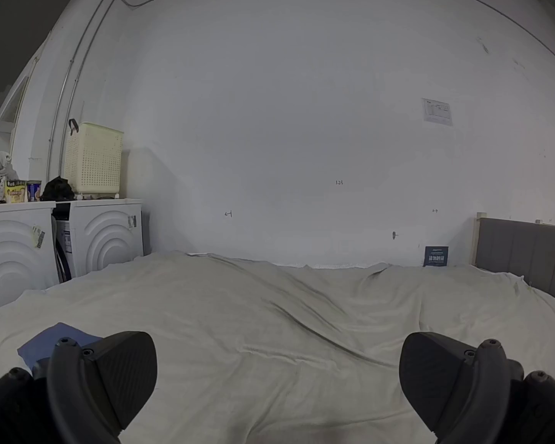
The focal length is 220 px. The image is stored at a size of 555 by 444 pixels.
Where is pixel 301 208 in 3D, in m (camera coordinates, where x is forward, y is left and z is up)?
(1.230, -0.136, 0.078)

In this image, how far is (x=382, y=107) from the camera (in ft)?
3.644

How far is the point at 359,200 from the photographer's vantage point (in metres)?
1.177

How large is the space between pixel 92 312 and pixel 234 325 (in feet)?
1.432

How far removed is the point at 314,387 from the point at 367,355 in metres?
0.143

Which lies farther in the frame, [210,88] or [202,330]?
[210,88]

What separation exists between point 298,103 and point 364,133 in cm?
42.4

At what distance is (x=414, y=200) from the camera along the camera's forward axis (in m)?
1.123

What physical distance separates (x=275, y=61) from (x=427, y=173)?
1.183m

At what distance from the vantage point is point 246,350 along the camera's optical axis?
413mm

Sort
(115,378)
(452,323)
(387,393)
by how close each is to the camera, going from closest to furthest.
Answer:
(115,378) → (387,393) → (452,323)

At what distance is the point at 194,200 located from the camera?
1338mm

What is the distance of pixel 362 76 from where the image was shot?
110.9cm

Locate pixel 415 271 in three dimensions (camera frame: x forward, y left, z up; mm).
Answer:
(964, -709, -249)

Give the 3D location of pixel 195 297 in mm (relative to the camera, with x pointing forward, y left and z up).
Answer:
(653, 267, -247)

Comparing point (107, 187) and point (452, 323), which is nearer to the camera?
point (452, 323)

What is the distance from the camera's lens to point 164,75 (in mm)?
1317

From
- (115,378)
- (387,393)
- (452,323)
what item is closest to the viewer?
(115,378)

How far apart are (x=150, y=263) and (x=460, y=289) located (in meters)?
1.440

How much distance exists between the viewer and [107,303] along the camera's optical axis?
521 mm

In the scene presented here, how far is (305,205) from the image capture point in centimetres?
122.7

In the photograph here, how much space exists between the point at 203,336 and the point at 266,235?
85.2 cm

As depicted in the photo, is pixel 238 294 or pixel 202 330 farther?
pixel 238 294
